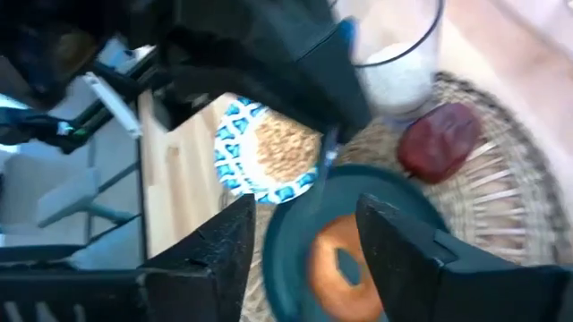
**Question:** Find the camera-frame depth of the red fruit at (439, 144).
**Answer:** 250 millimetres

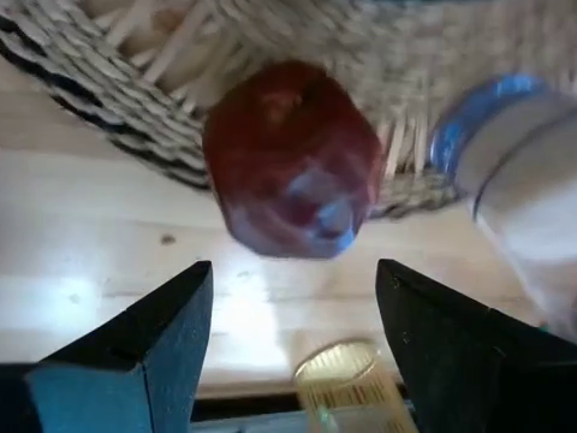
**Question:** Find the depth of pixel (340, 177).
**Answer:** 123 millimetres

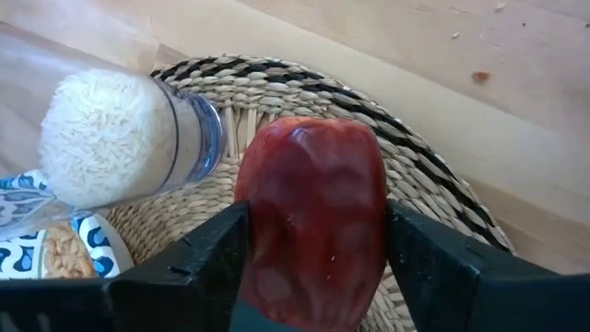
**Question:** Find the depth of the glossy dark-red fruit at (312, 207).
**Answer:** 92 millimetres

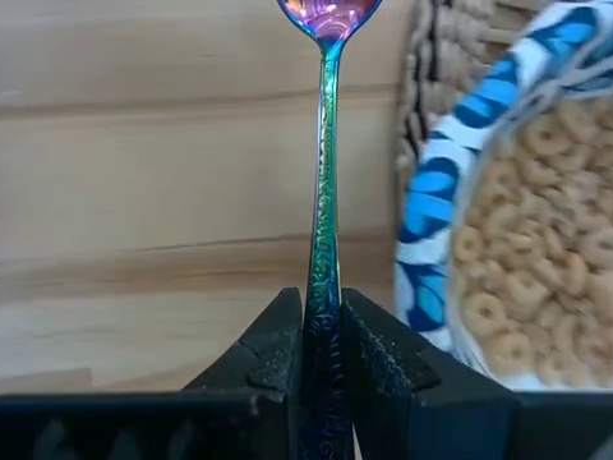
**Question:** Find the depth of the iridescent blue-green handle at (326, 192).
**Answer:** 103 millimetres

